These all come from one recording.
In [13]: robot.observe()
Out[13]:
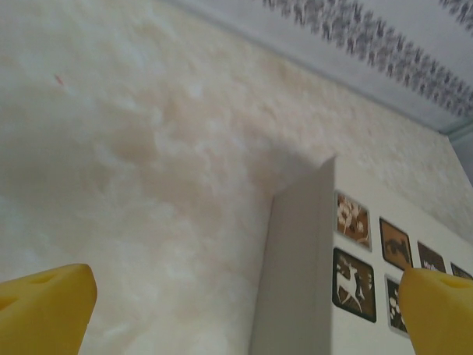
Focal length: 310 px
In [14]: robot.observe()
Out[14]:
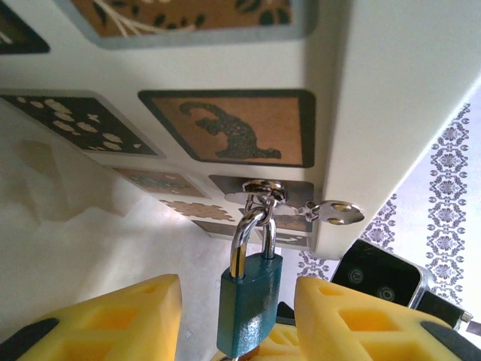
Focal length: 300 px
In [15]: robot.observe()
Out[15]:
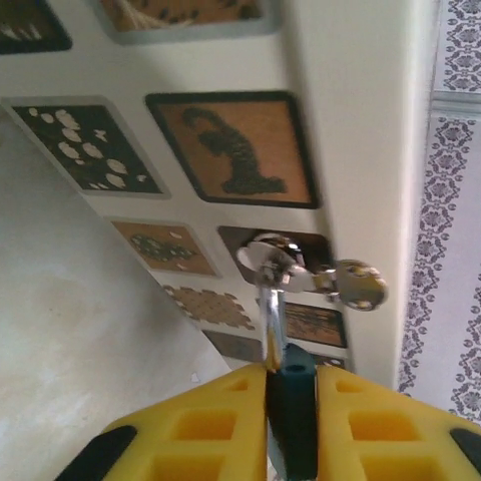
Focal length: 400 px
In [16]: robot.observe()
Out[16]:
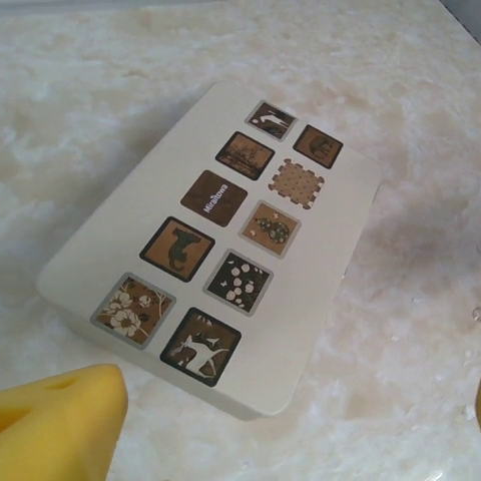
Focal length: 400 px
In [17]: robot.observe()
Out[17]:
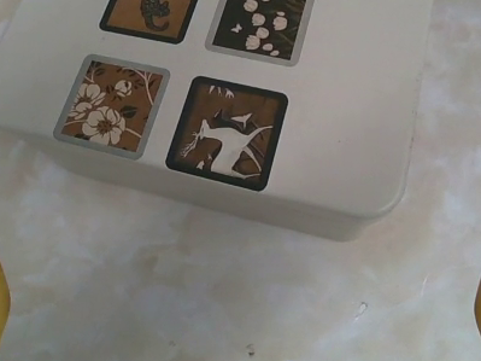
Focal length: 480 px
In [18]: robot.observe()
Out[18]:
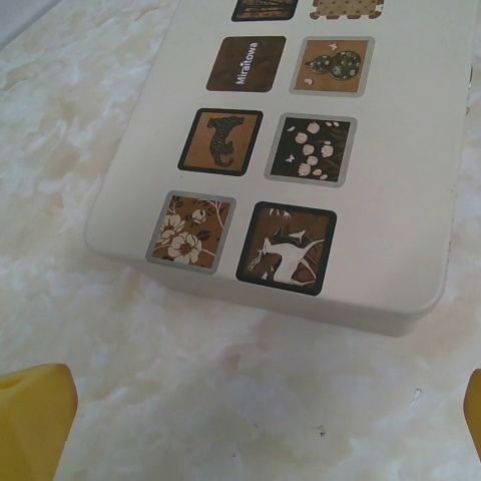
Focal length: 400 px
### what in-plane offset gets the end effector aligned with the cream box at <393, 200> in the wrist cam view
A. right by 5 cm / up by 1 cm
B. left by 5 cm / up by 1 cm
A. right by 5 cm / up by 1 cm

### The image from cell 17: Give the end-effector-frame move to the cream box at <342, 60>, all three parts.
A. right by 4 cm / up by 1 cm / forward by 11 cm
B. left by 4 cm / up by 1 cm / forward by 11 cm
A. right by 4 cm / up by 1 cm / forward by 11 cm

